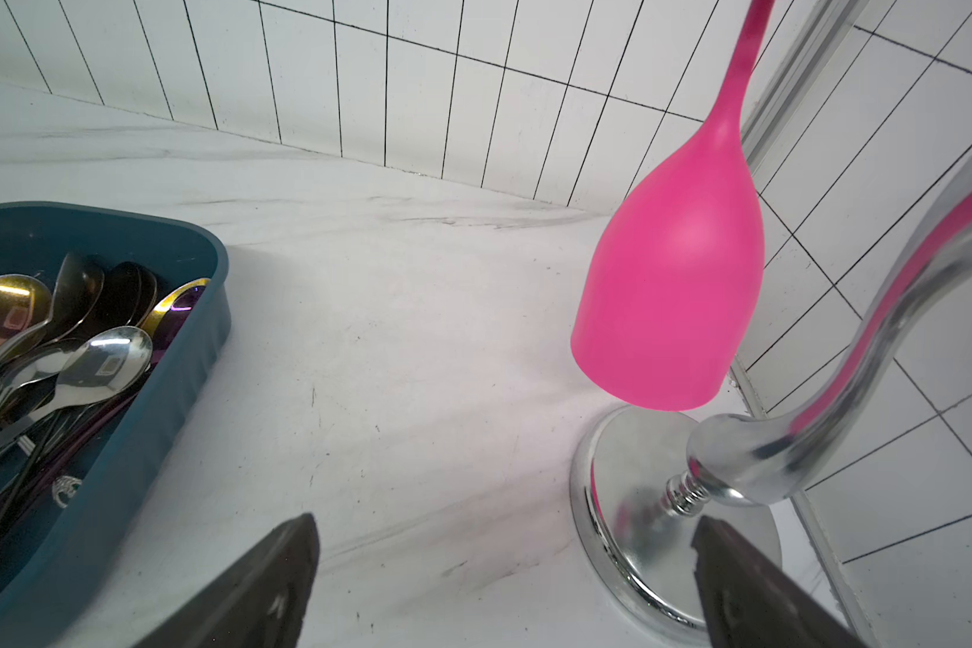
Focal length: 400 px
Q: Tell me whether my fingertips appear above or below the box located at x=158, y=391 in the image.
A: below
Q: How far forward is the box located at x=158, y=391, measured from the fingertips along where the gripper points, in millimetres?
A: 102 millimetres
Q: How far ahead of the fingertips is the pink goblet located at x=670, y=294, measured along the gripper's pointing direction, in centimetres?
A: 9.5 centimetres
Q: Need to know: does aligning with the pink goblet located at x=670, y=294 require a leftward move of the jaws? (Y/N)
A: N
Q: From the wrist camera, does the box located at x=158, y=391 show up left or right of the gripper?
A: left
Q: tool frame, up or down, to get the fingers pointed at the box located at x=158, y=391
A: down
